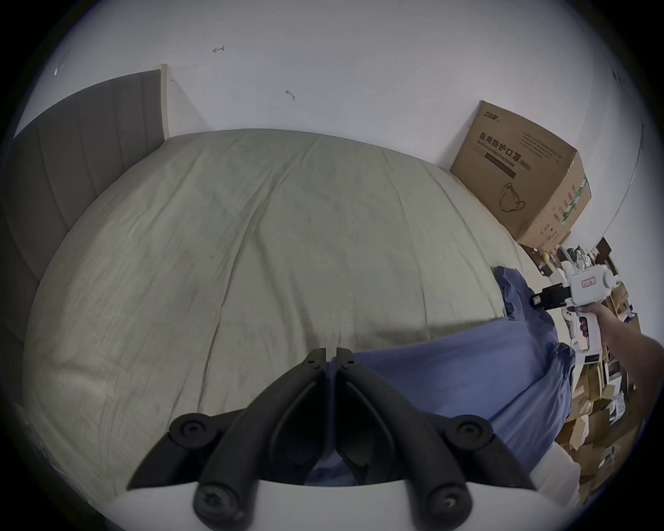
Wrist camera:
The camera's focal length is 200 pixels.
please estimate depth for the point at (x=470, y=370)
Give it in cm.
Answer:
17.8 centimetres
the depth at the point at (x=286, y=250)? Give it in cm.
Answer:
26.2 centimetres
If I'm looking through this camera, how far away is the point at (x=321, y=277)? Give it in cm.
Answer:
24.7 centimetres
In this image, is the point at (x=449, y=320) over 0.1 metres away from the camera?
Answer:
Yep
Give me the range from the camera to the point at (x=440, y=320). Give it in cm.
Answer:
24.1 centimetres
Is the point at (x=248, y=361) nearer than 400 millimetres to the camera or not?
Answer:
Yep
